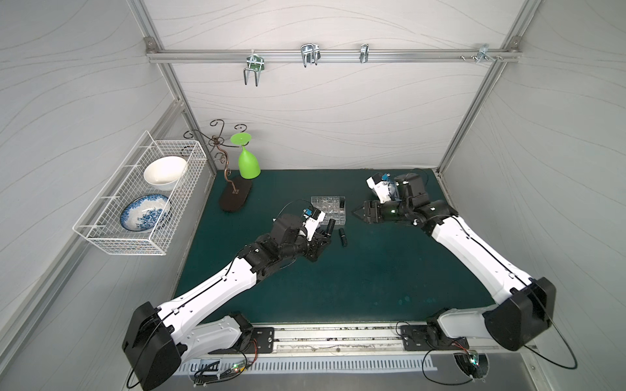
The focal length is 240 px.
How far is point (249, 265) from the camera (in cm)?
52.5
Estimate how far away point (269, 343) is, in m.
0.74
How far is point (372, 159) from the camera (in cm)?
122.8
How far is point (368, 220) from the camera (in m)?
0.69
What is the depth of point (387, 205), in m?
0.68
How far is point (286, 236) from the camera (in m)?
0.58
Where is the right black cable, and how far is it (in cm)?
(405, 322), 74.6 cm
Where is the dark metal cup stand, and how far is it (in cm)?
(233, 198), 110.1 cm
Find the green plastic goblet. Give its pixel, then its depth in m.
(249, 168), 0.944 m
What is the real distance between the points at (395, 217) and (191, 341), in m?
0.56
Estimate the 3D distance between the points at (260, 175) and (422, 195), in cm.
63.3
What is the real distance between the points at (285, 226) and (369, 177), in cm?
30.9
